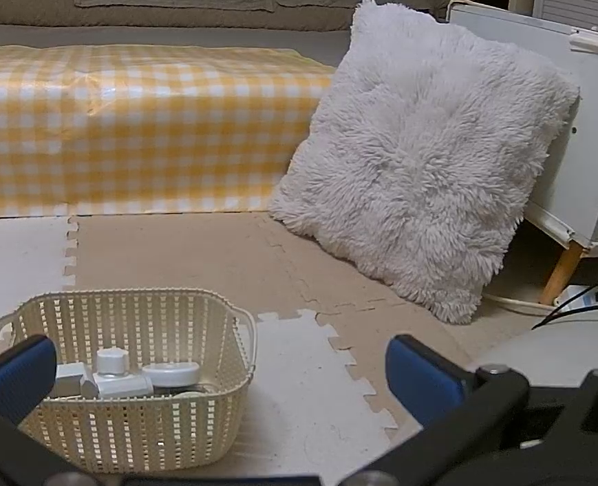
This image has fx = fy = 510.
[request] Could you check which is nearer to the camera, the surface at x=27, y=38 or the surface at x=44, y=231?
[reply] Comparing how far the surface at x=27, y=38 and the surface at x=44, y=231 are from the camera, the nearer is the surface at x=44, y=231.
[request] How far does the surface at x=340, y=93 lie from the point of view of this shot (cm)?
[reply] From where the picture was taken, the surface at x=340, y=93 is about 71.5cm away.
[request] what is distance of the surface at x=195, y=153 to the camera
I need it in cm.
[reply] The picture puts the surface at x=195, y=153 at a depth of 75.9cm.
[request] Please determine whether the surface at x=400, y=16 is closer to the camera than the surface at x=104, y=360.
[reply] no
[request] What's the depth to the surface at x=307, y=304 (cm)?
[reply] The estimated depth of the surface at x=307, y=304 from the camera is 62.8cm.
